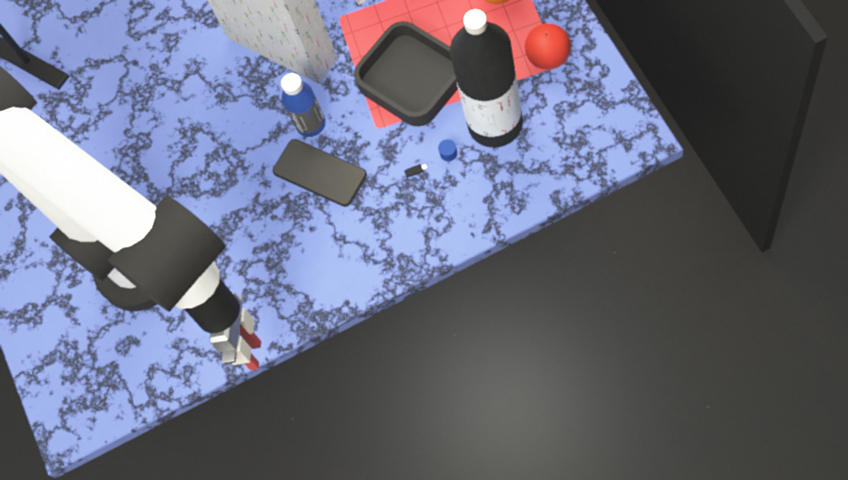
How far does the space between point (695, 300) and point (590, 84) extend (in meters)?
0.70

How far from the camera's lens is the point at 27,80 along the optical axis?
2.26m

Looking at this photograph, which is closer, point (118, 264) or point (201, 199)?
point (118, 264)

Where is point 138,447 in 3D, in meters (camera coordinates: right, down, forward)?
(-0.575, 0.418, 2.689)

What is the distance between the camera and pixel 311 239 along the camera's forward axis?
6.801 ft

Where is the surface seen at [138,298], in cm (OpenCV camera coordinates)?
(-43.6, 8.9, 203.8)

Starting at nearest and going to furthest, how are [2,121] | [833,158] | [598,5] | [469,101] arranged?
[2,121]
[469,101]
[833,158]
[598,5]

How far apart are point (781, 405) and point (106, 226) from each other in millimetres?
1446

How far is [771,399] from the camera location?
8.361 ft

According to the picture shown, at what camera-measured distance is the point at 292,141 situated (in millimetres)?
2133

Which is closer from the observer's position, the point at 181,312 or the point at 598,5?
the point at 181,312

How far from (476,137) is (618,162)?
0.22 meters

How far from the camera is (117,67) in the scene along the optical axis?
2242 mm

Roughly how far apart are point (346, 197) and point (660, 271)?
0.85 meters

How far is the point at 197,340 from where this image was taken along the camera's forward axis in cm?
203.6

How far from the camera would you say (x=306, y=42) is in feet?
6.78

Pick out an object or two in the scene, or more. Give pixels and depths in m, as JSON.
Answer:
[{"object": "phone", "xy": [319, 172], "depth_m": 2.106}]

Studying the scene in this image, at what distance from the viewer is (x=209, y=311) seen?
1720mm
